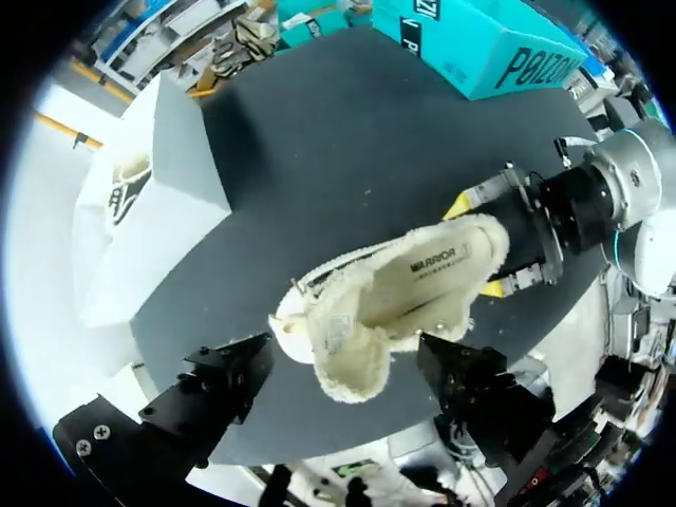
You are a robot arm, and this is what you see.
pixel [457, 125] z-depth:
0.242 metres
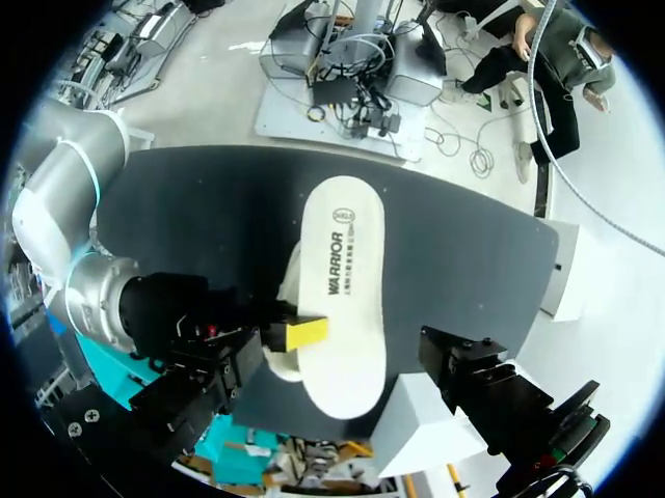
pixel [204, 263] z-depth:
0.328 metres
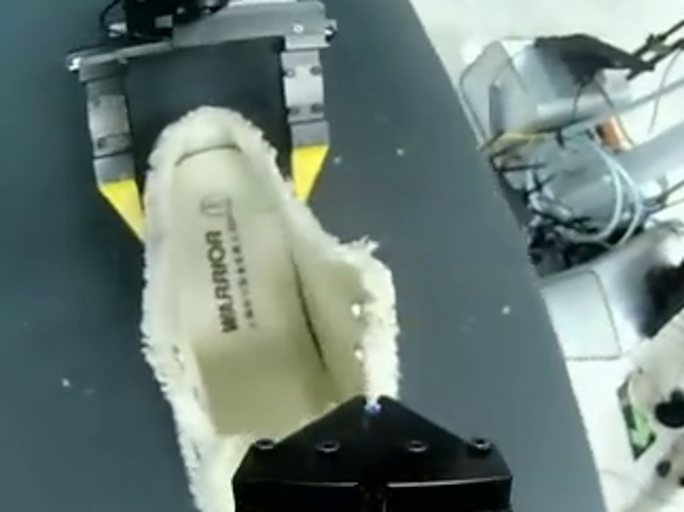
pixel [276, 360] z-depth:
0.219 metres
